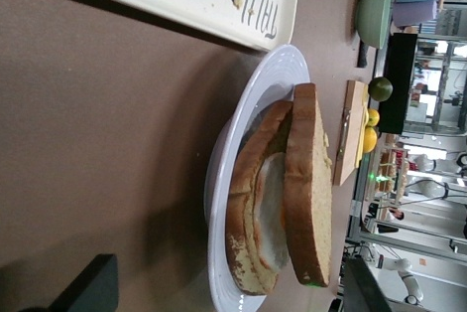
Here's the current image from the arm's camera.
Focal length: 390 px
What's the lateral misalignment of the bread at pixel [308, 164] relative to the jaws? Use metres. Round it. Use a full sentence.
For the fingers to line up with the bread at pixel [308, 164], the hand should shift 0.05 m right.
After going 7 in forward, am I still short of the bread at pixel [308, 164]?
no
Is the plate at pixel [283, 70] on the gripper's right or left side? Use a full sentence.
Relative to the end effector, the plate at pixel [283, 70] falls on the right.
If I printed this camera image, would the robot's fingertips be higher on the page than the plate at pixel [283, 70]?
No.
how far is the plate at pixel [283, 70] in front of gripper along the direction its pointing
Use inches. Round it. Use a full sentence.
The forward offset of the plate at pixel [283, 70] from the gripper's fingertips along the gripper's pointing direction is 6 in.
